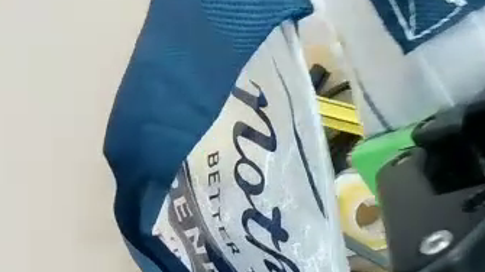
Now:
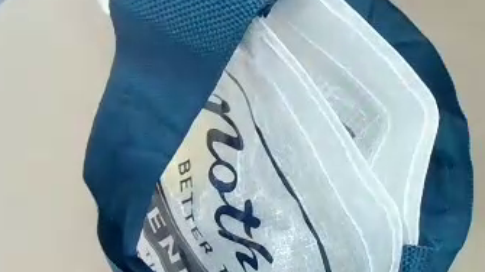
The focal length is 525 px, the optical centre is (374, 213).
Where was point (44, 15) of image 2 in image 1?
out of view
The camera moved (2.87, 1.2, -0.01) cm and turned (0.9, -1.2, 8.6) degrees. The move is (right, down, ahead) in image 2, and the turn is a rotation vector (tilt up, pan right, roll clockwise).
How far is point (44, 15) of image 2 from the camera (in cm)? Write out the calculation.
Same point in image 1: out of view, so can't triangulate
Depth by eye: about 34.1 cm
